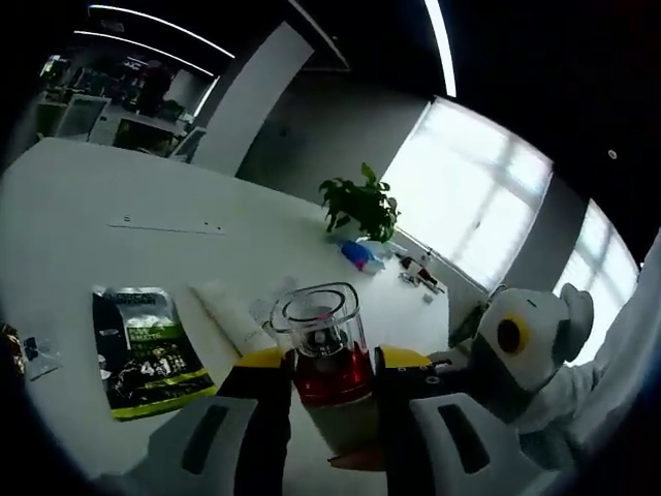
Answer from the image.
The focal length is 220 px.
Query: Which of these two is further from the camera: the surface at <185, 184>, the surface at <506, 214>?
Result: The surface at <506, 214> is further away.
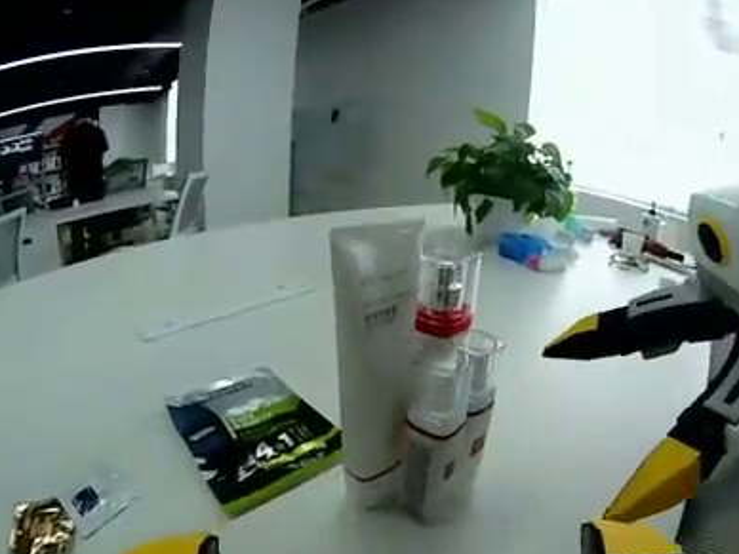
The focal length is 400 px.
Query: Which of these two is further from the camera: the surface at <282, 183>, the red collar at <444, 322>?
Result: The surface at <282, 183> is further away.
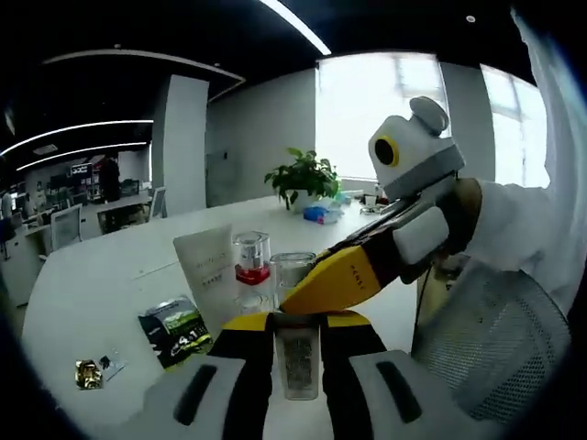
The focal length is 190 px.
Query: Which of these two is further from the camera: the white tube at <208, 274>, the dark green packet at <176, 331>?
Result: The dark green packet is further away.
